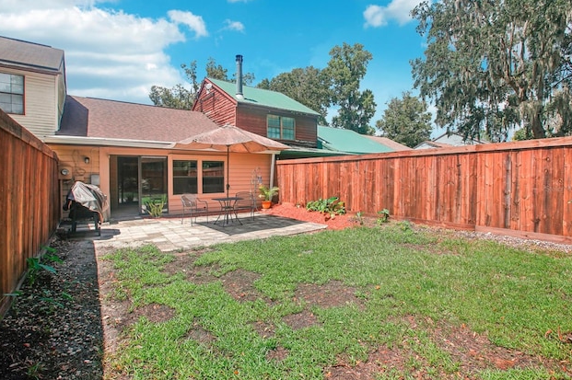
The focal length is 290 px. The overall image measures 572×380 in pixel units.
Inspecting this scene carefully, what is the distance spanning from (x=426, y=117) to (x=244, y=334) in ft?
125

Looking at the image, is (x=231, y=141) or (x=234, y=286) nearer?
(x=234, y=286)

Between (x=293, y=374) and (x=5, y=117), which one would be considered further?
(x=5, y=117)

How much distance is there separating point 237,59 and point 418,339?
51.8ft

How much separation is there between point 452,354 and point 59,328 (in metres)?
3.39

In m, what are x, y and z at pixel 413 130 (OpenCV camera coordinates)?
(15.05, -7.09, 34.62)

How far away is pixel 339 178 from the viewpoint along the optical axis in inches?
354

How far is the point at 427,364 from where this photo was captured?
2187 mm

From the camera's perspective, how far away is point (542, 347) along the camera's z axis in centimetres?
231

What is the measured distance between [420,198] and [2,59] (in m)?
12.3

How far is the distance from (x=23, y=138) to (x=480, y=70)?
19.8 metres

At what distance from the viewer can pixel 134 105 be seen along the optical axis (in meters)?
13.3

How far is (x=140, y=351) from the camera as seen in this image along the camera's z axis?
2353 millimetres

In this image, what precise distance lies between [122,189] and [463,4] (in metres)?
21.1

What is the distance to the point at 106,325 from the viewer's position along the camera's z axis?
2786 mm

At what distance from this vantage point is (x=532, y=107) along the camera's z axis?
1438 centimetres

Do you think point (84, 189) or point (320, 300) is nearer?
point (320, 300)

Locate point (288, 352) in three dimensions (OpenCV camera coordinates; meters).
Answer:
(0.02, 1.31, 2.35)

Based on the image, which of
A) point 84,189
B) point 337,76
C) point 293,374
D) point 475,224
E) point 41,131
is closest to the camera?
point 293,374

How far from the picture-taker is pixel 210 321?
279 centimetres

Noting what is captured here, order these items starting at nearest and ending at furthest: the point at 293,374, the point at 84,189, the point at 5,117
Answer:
1. the point at 293,374
2. the point at 5,117
3. the point at 84,189

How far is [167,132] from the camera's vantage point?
37.3ft

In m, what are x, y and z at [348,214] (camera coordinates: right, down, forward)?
(1.83, 0.73, 8.56)
